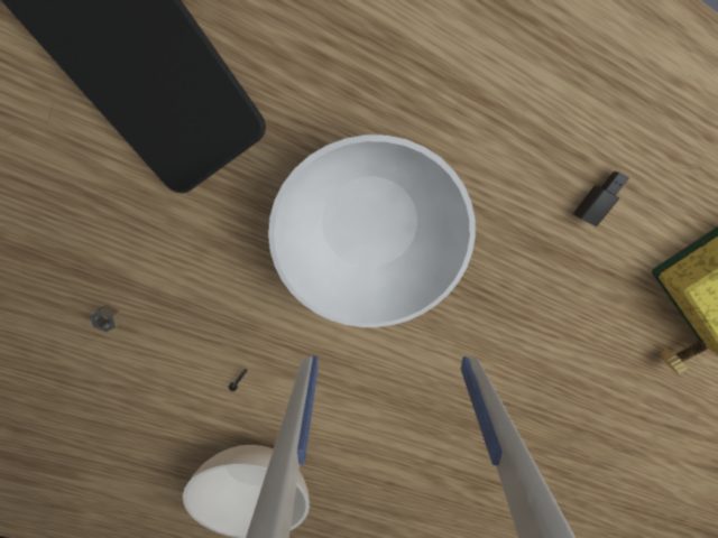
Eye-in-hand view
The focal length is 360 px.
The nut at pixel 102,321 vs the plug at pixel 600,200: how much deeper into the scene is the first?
0.042 meters
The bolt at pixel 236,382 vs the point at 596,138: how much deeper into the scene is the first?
0.076 meters
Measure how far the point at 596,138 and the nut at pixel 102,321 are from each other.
0.353 meters
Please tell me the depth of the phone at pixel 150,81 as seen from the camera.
0.191 meters
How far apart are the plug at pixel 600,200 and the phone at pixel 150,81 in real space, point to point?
0.267 meters
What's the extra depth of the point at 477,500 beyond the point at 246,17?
0.192 meters
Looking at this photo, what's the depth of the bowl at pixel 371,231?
0.236 meters
